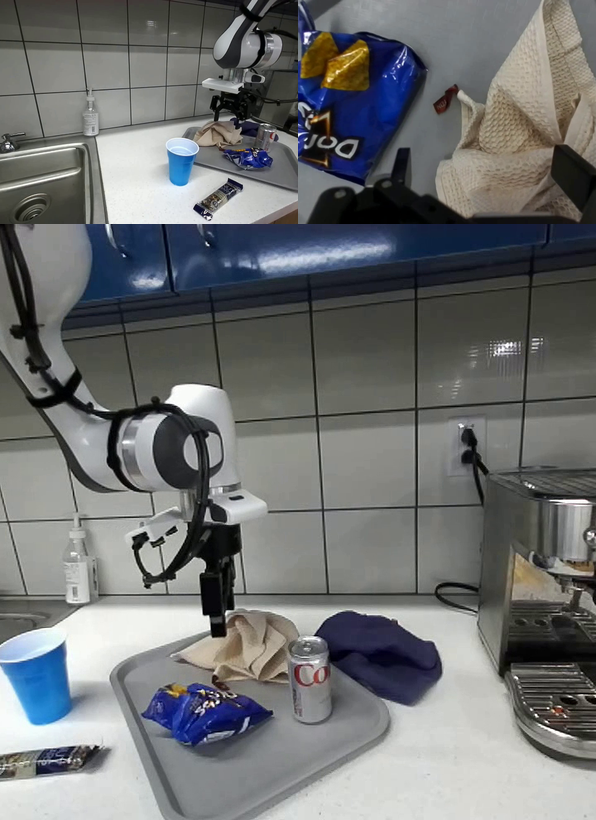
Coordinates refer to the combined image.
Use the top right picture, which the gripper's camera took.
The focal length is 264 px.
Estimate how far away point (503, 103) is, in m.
0.20
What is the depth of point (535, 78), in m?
0.18
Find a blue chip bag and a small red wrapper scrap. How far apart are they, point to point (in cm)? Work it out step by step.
Blue chip bag: at (379, 105), depth ≈ 22.0 cm
Small red wrapper scrap: at (445, 100), depth ≈ 25.2 cm
Offset across the image ≈ 5.7 cm
Depth offset = 25.2 - 22.0 = 3.2 cm
Distance = √(offset across the image² + depth offset²) = √(5.7² + 3.2²) = 6.5 cm
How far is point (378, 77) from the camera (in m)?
0.21
